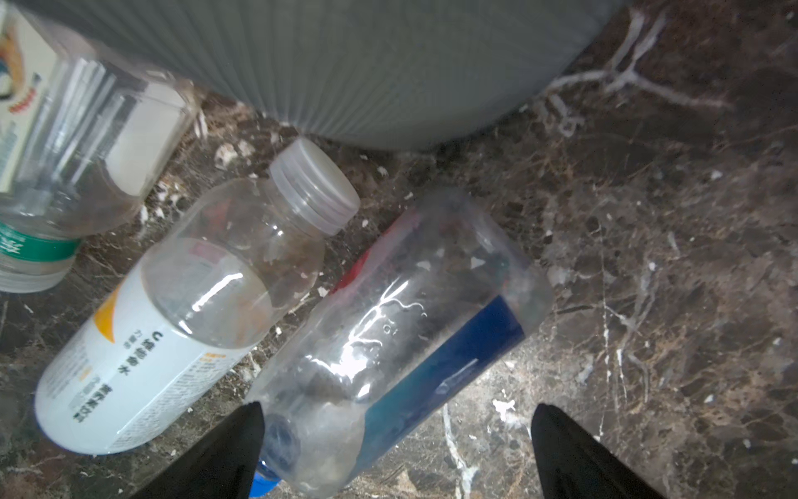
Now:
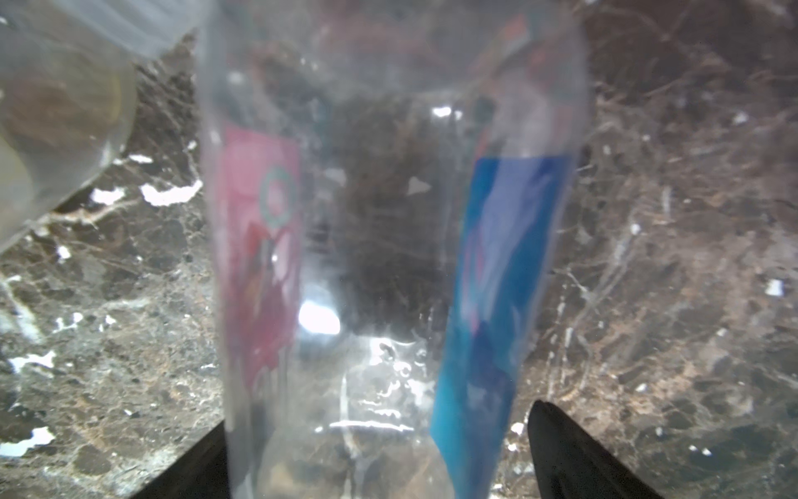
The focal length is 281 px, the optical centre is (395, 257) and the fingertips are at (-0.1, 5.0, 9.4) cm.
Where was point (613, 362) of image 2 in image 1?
[670, 376]
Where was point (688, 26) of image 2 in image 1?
[645, 131]
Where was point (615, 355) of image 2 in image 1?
[670, 369]
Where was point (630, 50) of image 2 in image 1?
[606, 154]
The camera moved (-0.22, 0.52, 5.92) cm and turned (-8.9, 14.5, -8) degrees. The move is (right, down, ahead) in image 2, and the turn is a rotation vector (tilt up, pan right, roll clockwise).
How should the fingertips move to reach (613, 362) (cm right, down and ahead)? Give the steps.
Match in image 1: (670, 376)
Lens distortion: small
Corrected for the turn = (670, 376) rotated by (8.9, -14.5, 8) degrees = (536, 337)
Parallax in x = 536 - 613 = -77 px
Pixels from centre = 536 - 395 = 141 px
Depth = (focal length * move right - pixels from centre * move ahead) / parallax = (281 * (-0.22) - 141 * 5.92) / (-77) = (-61.82 - 834.72) / (-77) = -896.54 / (-77) = 11.6 cm
Right of the camera ≈ 9.0 cm
Down from the camera ≈ 4.0 cm
Offset = (right, down, depth) - fingertips = (9.0, 4.0, 11.6) - (-0.1, 5.0, 9.4) = (9.1, -1.0, 2.2) cm
Between the fingers? no
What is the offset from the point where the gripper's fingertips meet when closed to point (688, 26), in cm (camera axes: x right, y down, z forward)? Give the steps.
Match in image 1: (645, 131)
Lens distortion: small
Corrected for the turn = (645, 131) rotated by (8.9, -14.5, 8) degrees = (566, 131)
Parallax in x = 566 - 688 = -122 px
Pixels from centre = 566 - 395 = 171 px
Depth = (focal length * move right - pixels from centre * move ahead) / parallax = (281 * (-0.22) - 171 * 5.92) / (-122) = (-61.82 - 1012.32) / (-122) = -1074.14 / (-122) = 8.8 cm
Right of the camera ≈ 9.1 cm
Down from the camera ≈ -6.8 cm
Offset = (right, down, depth) - fingertips = (9.1, -6.8, 8.8) - (-0.1, 5.0, 9.4) = (9.2, -11.8, -0.6) cm
Between the fingers? no
